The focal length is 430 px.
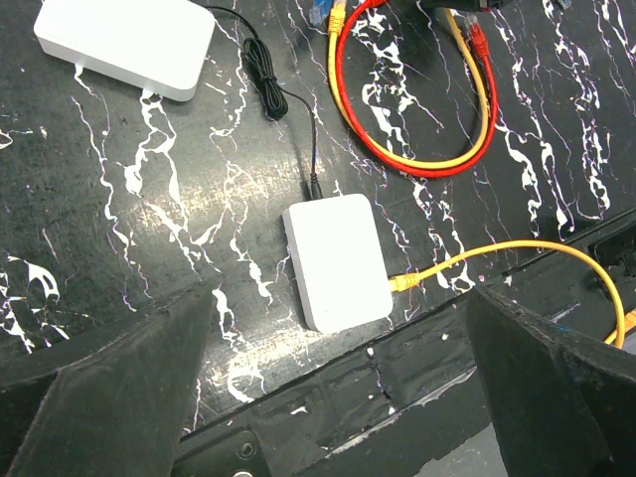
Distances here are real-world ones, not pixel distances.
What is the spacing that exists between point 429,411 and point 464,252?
149 mm

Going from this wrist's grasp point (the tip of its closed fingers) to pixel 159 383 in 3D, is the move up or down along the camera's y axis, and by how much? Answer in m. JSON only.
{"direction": "down", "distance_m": 0.017}

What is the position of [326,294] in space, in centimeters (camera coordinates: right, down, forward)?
(0.7, 4.3, 33.2)

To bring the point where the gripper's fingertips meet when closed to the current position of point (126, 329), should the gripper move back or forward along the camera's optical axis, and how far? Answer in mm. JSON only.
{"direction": "back", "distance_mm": 48}

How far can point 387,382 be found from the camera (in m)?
0.37

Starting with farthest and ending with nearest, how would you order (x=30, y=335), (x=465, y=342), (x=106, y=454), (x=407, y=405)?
(x=465, y=342), (x=407, y=405), (x=30, y=335), (x=106, y=454)

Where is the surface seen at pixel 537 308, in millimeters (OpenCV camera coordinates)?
(230, 73, 434)

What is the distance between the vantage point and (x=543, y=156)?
462 millimetres

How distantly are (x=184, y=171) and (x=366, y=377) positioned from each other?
8.75 inches

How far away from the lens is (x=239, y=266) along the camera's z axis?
0.34m

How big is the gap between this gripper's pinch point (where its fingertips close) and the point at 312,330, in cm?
20.5

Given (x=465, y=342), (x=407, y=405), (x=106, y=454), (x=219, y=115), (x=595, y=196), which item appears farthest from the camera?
(x=595, y=196)

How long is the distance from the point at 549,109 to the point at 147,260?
0.45 m

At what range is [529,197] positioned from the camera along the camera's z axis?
1.469ft

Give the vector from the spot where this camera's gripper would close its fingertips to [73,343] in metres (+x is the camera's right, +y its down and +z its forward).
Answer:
(-0.060, 0.003, -0.054)

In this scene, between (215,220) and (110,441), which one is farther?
(215,220)

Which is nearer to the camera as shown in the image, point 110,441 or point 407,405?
point 110,441

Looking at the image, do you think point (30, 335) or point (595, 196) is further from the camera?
point (595, 196)

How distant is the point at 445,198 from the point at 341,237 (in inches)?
5.15

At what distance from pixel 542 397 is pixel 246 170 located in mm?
292

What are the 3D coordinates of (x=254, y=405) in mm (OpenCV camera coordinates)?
(-48, 128, 329)

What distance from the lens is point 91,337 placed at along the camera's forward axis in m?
0.10

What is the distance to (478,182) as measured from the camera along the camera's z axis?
0.43m

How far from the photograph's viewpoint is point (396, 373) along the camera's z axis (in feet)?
1.22

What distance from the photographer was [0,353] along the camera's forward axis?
27.9 cm

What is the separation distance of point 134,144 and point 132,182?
2.8 cm

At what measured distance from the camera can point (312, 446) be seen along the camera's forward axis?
338 millimetres
